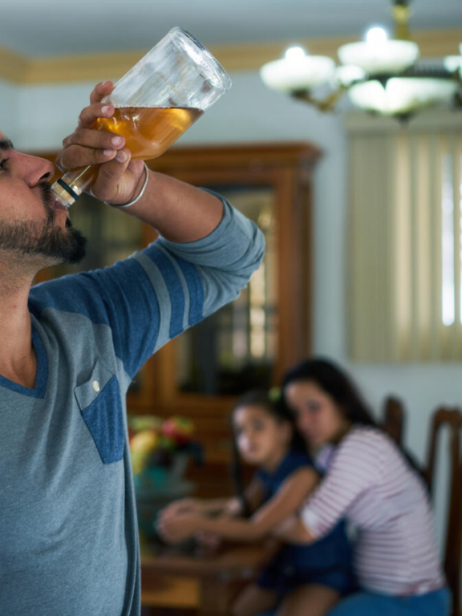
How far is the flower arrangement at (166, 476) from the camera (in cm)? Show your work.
Edges: (142, 415), (153, 538)
Actual size ≈ 39.2 cm
Size in the image = √((153 - 142)² + (538 - 415)²) = 123 px
Focal length ≈ 810 px
Depth = focal length · actual size / size in the image = 810 · 39.2 / 123 = 258.1 cm
